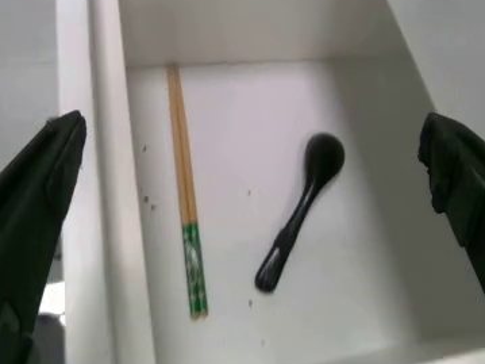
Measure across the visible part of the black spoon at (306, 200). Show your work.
True size ≈ 14.7 cm
Edges: (271, 291), (332, 135)
Size in pixels = √((332 − 271)² + (291 − 135)²) = 168 px
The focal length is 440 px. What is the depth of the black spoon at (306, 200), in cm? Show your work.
Depth = focal length × true size ÷ size in pixels = 440 × 14.7 ÷ 168 = 38.5 cm
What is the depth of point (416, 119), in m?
0.417
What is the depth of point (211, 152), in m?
0.405
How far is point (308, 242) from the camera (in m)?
0.378
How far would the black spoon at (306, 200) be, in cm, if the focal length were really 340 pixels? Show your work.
Depth = focal length × true size ÷ size in pixels = 340 × 14.7 ÷ 168 = 29.8 cm
